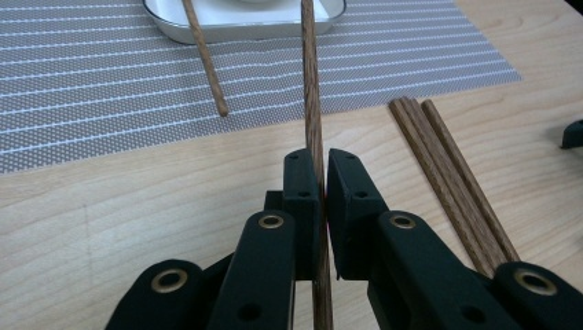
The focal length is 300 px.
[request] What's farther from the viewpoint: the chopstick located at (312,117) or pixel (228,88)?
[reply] Of the chopstick located at (312,117) and pixel (228,88), the more distant from the viewpoint is pixel (228,88).
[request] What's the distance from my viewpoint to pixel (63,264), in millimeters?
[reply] The range from the camera to pixel (63,264) is 128 millimeters.
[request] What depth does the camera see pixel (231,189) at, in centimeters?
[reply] In this image, the depth of pixel (231,189) is roughly 16.1 centimeters.
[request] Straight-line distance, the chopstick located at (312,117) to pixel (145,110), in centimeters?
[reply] The real-world distance between the chopstick located at (312,117) and pixel (145,110) is approximately 11.1 centimeters.
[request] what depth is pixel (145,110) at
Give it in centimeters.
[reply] In camera coordinates, pixel (145,110) has a depth of 17.4 centimeters.
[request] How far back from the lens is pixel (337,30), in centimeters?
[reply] Along the camera's viewing axis, pixel (337,30) is 24.7 centimeters out.
